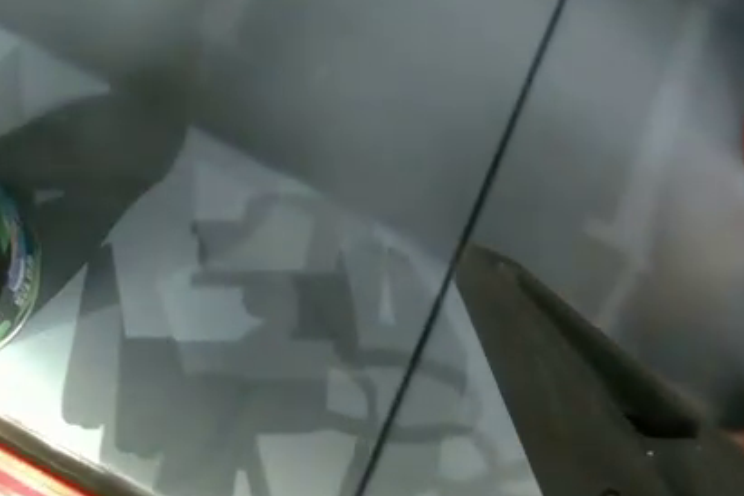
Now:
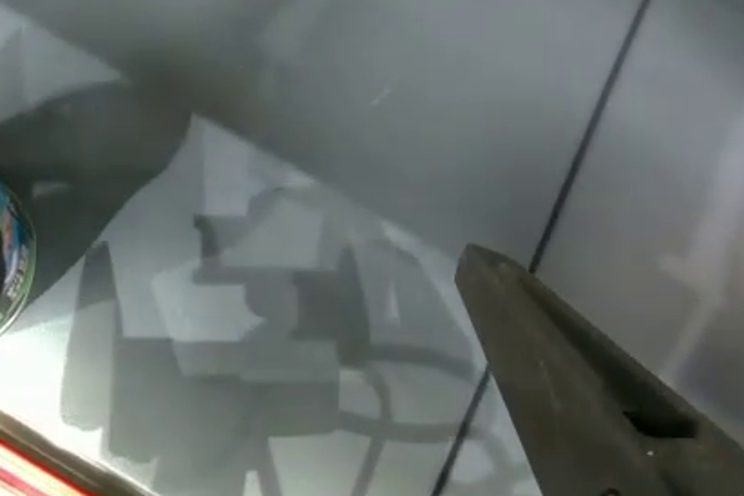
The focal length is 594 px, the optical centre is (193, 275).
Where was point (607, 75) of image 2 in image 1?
[541, 52]
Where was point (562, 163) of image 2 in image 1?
[498, 138]
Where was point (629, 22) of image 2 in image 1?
[561, 1]
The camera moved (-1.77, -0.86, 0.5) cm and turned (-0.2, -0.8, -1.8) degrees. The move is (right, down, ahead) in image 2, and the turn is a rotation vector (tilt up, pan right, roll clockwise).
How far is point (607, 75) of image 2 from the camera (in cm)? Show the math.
Same point in image 1: (541, 52)
Lens distortion: small
Without the rotation = (541, 52) rotated by (0.2, 0.8, 1.8) degrees = (560, 59)
Parallax in x = 560 − 607 = -47 px
Pixels from centre = 560 − 193 = 367 px
Depth = (focal length × move right − pixels from centre × move ahead) / parallax = (594 × (-1.77) − 367 × 0.5) / (-47) = (-1051.38 − 183.5) / (-47) = -1234.88 / (-47) = 26.3 cm
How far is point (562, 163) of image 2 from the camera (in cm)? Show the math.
Same point in image 1: (498, 138)
Lens distortion: small
Without the rotation = (498, 138) rotated by (0.2, 0.8, 1.8) degrees = (513, 145)
Parallax in x = 513 − 562 = -49 px
Pixels from centre = 513 − 193 = 320 px
Depth = (focal length × move right − pixels from centre × move ahead) / parallax = (594 × (-1.77) − 320 × 0.5) / (-49) = (-1051.38 − 160) / (-49) = -1211.38 / (-49) = 24.7 cm
